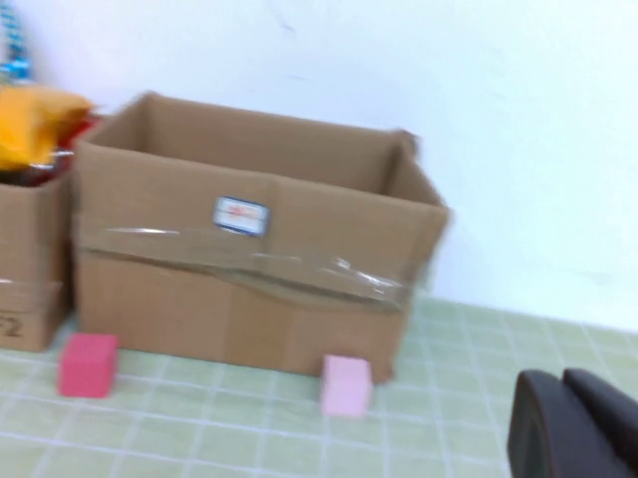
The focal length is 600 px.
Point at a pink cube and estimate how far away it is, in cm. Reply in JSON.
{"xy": [346, 383], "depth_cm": 50.6}
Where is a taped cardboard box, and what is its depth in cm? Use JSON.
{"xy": [254, 253], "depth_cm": 48.3}
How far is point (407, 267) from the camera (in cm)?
48.8
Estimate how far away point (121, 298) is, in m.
0.52
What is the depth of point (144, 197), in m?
0.46
